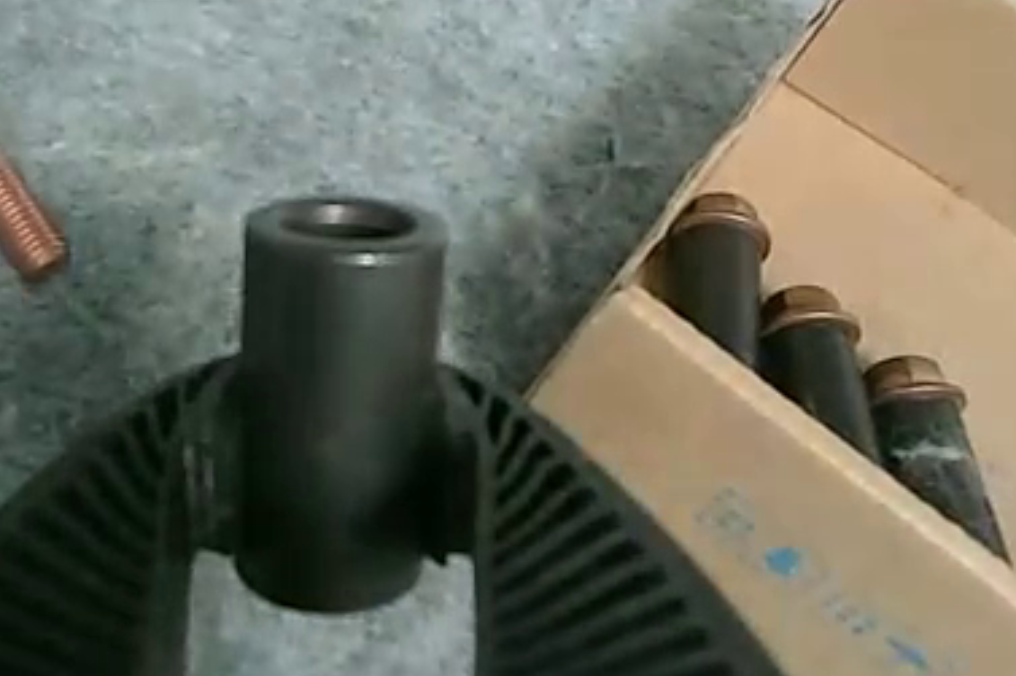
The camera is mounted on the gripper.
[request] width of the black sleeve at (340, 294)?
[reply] Around 0.8 in, I'd say.
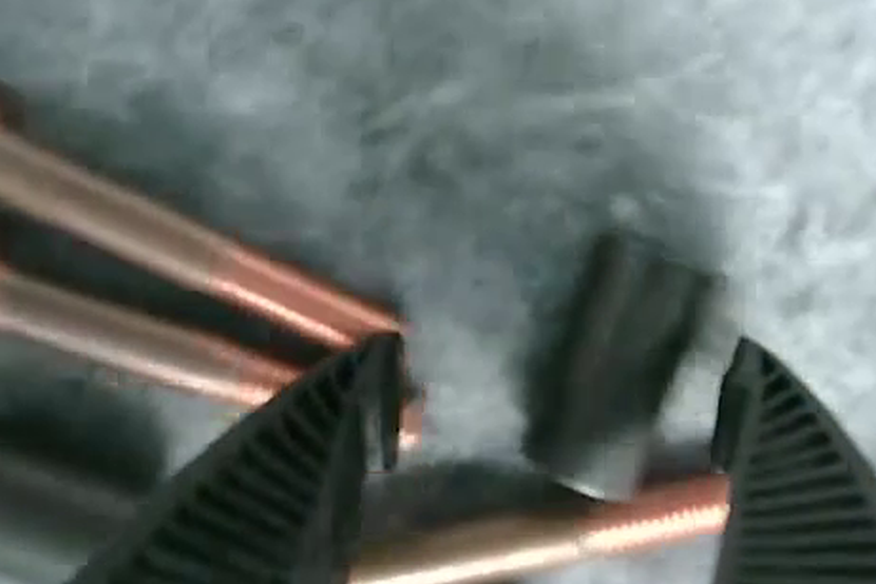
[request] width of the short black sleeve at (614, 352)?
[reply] Around 0.7 in, I'd say.
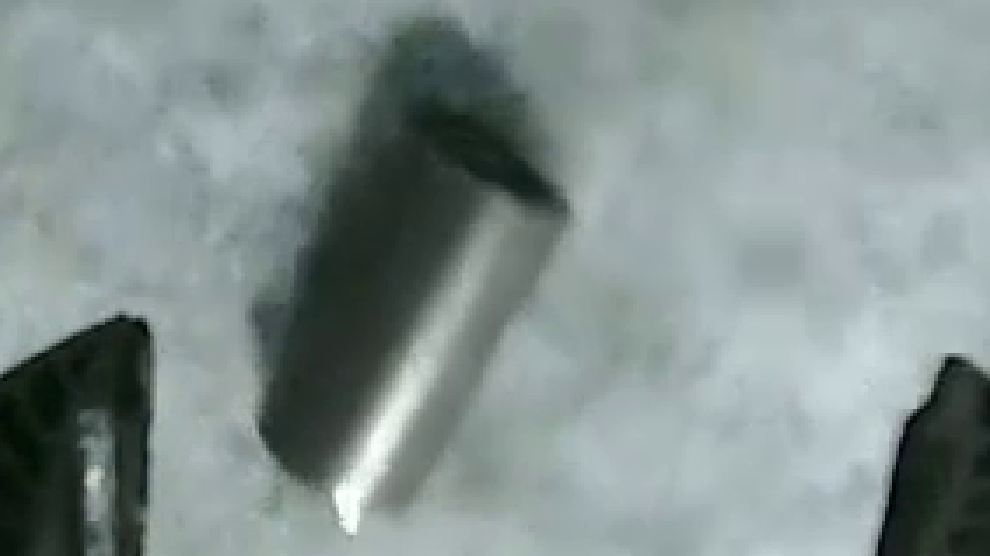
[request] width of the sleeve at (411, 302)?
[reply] Around 0.8 in, I'd say.
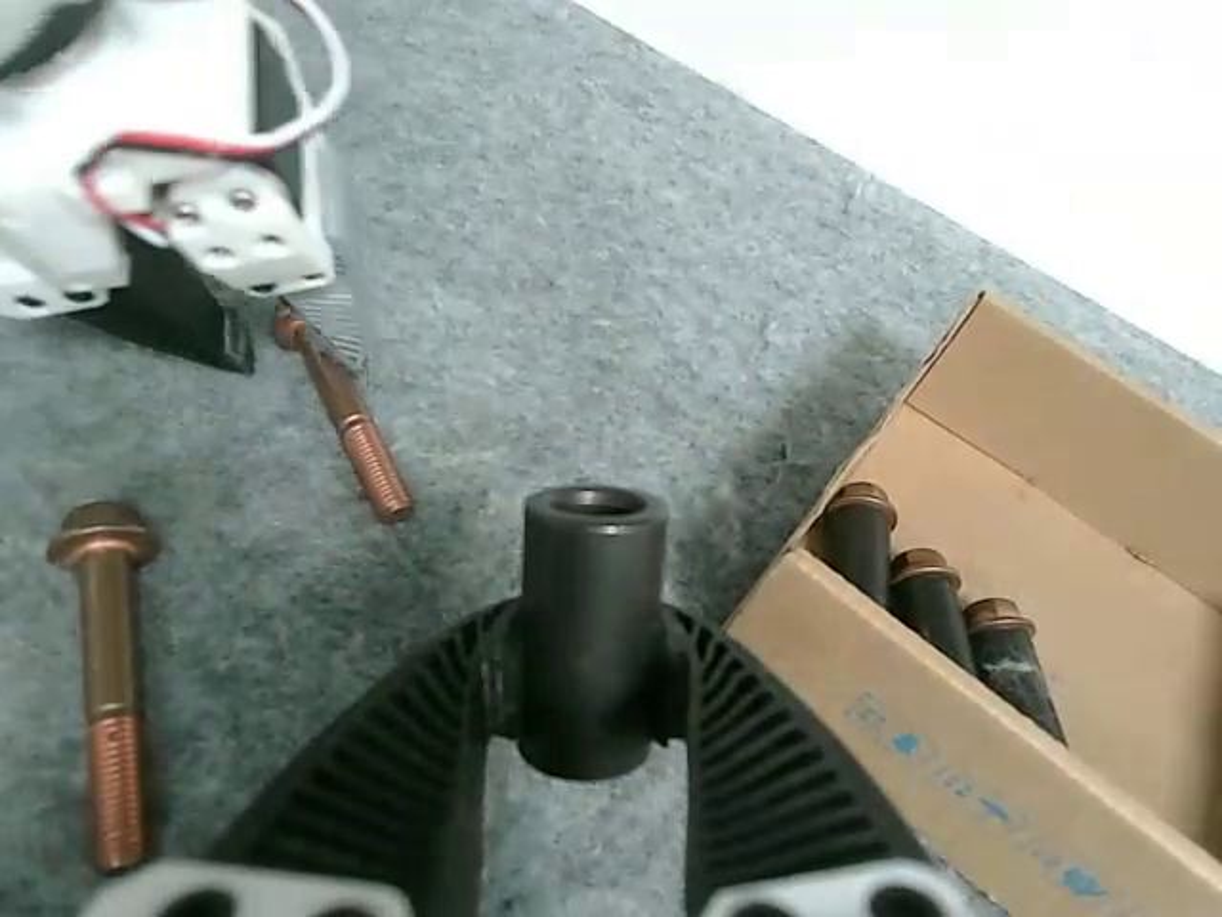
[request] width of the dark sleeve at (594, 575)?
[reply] Around 0.8 in, I'd say.
